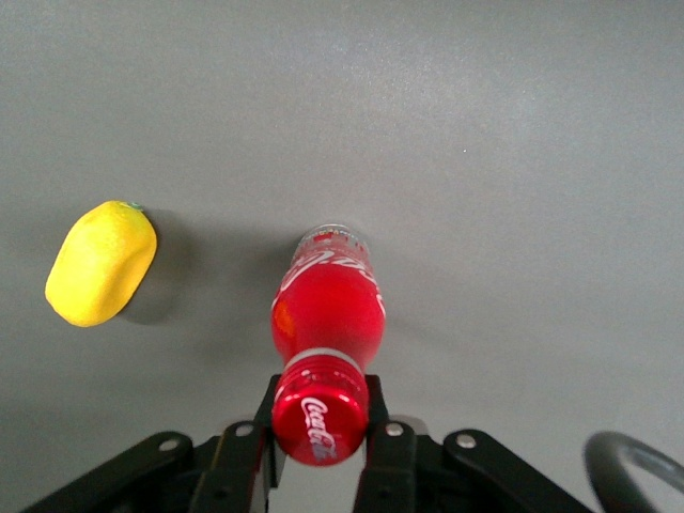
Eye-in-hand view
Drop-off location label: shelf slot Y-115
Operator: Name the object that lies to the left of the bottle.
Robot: A yellow, mango-like fruit
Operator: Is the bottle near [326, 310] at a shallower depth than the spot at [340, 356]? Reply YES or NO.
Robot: NO.
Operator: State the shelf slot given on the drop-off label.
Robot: Y-115
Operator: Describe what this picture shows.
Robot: A black gripper is positioned around a red Coca-Cola bottle standing on a plain grey surface, with a yellow fruit-like object to the left and a black cable at the lower right.
